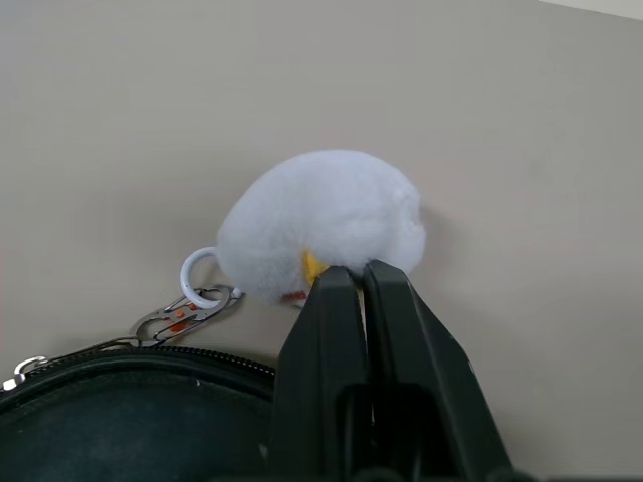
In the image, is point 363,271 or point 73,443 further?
point 73,443

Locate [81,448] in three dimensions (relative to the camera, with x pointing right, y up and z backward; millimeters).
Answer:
(-73, -65, -122)

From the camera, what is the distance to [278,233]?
0.10 metres

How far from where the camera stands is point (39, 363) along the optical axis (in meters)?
0.14

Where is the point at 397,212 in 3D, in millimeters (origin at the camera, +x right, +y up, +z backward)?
(21, 7, -104)

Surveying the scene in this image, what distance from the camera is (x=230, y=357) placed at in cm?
12.9

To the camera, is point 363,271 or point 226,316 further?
point 226,316

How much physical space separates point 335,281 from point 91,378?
0.323ft

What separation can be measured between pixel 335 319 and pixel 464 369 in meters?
0.02

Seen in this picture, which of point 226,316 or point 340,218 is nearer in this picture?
point 340,218

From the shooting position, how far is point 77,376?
0.13 m

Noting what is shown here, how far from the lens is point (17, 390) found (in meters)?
0.13

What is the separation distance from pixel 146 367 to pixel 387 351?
0.10 m

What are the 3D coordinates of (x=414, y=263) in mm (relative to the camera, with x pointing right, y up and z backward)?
(27, -6, -108)

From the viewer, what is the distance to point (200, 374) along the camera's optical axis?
12.5 cm

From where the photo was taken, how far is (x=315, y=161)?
4.20 inches

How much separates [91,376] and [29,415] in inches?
0.88

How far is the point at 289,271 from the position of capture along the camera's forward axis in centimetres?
10.3

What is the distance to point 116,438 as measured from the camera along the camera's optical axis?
0.401ft

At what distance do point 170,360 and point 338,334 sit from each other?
8.2 centimetres

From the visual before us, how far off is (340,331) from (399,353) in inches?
0.42
